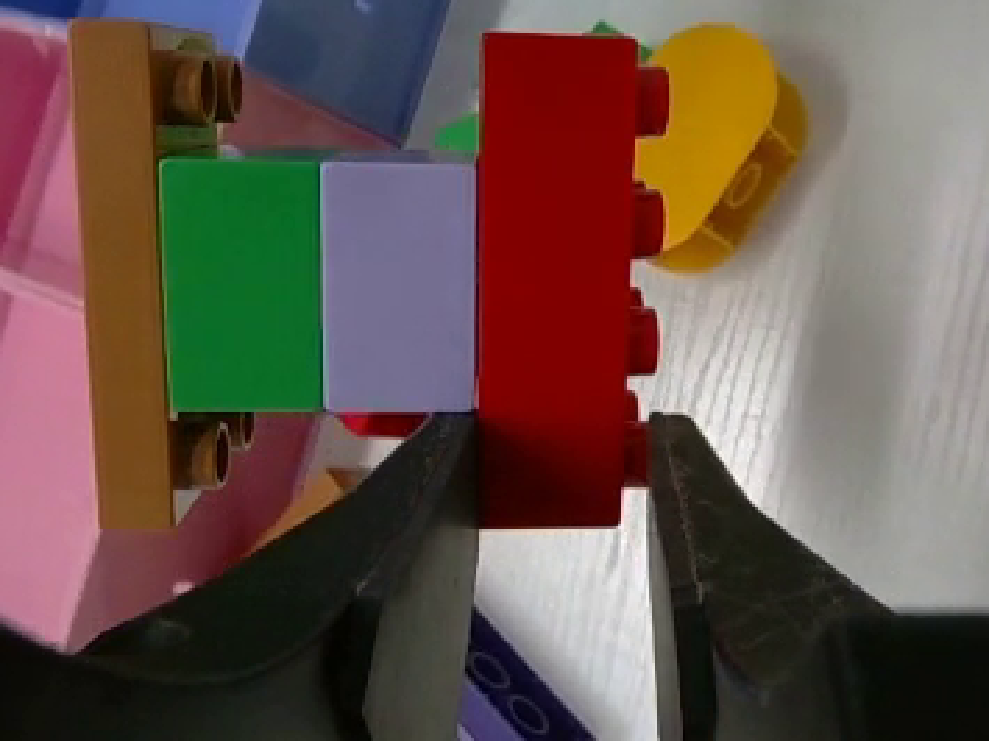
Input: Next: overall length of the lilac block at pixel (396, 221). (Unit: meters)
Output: 0.031
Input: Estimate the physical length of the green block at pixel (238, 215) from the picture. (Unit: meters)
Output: 0.032
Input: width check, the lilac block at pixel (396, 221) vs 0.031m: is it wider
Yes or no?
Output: No
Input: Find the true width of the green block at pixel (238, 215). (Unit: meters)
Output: 0.019
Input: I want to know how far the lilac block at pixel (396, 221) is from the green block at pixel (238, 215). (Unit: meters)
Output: 0.019
